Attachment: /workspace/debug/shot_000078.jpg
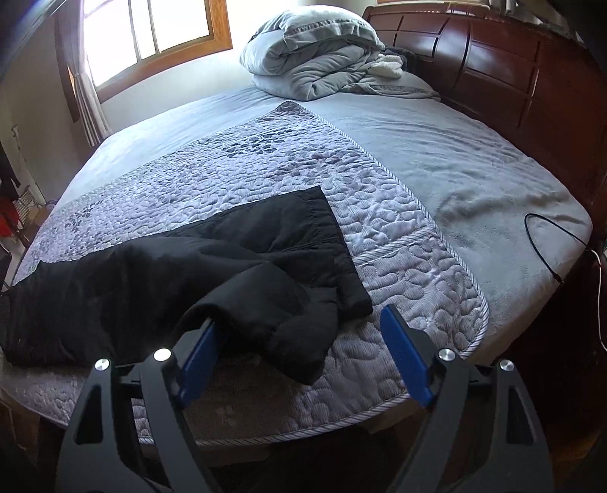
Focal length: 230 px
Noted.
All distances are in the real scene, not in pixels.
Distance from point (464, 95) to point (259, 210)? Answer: 108.7 centimetres
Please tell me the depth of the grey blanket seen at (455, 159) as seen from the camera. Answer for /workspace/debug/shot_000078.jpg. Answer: 43.6 centimetres
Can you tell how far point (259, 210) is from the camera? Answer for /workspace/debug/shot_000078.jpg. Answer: 31.7 centimetres
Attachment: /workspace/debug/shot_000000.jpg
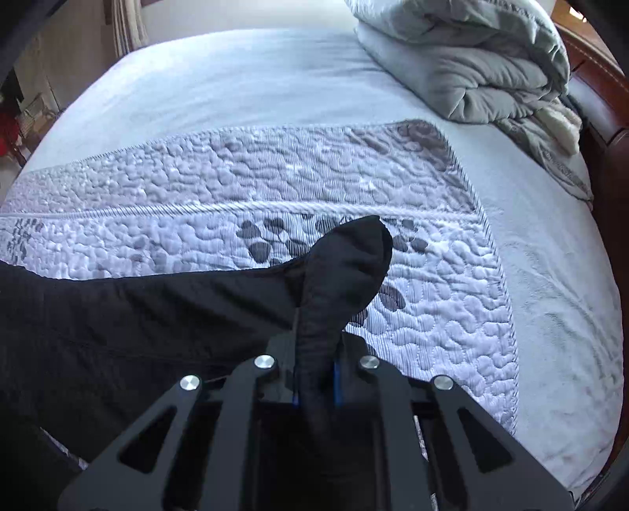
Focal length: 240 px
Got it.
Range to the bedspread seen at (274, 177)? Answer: 27.9 centimetres
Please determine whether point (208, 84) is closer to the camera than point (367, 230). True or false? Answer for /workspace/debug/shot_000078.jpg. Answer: false
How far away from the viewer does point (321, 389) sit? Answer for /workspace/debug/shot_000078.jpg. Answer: 19.3 centimetres
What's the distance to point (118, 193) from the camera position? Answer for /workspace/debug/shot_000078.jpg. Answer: 53.5 centimetres
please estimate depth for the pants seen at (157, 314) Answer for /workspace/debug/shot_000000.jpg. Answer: 18.0 centimetres
